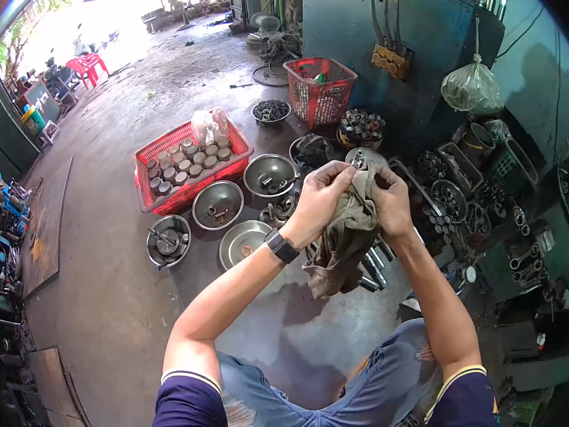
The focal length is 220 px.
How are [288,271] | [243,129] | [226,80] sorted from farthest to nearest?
1. [226,80]
2. [243,129]
3. [288,271]

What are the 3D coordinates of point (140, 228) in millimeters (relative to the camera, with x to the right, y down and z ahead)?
(-597, 60, 764)

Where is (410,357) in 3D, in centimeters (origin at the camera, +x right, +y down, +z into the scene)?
(20.6, 23.2, 25.1)

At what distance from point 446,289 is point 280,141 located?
2.918ft

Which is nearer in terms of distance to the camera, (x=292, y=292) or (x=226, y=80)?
(x=292, y=292)

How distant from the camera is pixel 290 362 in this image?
22.61 inches

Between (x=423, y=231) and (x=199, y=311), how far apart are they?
2.520 ft

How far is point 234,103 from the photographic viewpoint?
112.1 centimetres

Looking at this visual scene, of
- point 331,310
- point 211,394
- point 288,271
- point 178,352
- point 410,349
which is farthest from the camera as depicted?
point 288,271

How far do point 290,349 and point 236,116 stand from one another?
3.506 ft

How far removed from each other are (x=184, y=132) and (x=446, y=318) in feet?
3.48

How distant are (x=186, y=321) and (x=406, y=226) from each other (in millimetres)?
335

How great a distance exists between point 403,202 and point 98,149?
1725 millimetres

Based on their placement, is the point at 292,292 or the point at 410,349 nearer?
the point at 410,349

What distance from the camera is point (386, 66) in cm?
59.3

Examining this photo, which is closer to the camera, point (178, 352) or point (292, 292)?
point (178, 352)

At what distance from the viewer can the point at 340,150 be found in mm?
801

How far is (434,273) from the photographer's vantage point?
24.7 centimetres

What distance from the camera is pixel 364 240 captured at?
0.35 metres

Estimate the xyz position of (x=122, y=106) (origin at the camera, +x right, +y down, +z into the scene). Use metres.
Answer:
(-1.327, -0.888, 1.269)

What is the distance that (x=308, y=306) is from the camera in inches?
25.09

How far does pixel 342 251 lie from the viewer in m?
0.35

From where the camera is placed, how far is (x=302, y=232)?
288 millimetres
